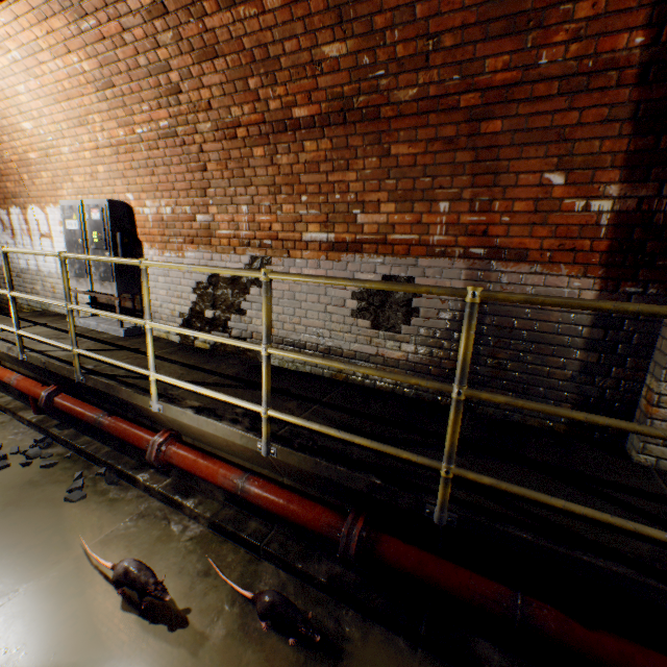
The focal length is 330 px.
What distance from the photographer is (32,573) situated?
2.42m

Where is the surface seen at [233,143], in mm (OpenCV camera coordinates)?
(-1056, -2017, 3537)

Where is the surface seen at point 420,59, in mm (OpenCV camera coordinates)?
(640, -2012, 2453)

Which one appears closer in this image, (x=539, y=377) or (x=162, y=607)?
(x=162, y=607)

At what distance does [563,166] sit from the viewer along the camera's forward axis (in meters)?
2.39

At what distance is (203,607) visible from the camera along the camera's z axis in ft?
7.39

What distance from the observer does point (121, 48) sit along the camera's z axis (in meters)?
3.33

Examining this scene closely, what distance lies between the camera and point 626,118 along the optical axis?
2156 mm

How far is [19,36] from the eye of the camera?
3629 millimetres

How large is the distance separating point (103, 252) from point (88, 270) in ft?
1.84

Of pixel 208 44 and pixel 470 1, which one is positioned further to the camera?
pixel 208 44

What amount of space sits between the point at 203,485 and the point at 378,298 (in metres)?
2.41

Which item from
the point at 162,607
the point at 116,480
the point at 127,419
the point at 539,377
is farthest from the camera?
the point at 127,419

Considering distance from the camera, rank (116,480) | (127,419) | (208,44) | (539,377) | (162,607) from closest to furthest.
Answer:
1. (162,607)
2. (539,377)
3. (208,44)
4. (116,480)
5. (127,419)

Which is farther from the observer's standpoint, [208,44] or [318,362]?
[208,44]

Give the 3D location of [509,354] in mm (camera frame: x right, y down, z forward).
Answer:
(1509, 184, 2865)

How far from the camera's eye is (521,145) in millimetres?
2457

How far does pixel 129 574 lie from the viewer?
2.14 meters

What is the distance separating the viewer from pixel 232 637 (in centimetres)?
209

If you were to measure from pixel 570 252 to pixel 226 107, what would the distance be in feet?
11.2

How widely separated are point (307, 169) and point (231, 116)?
3.19ft

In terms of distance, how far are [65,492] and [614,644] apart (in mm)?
4274

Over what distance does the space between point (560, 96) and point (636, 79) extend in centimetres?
39
